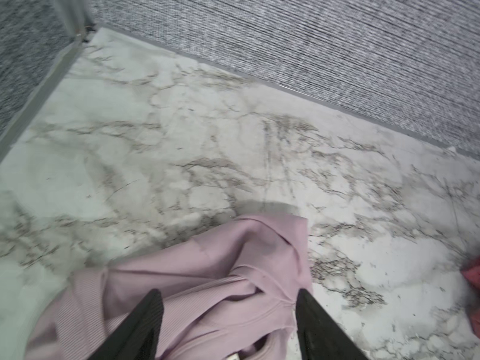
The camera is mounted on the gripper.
> What about the mauve-pink cloth @ x=229, y=279, within 9 centimetres of the jaw tips? Yes or no?
No.
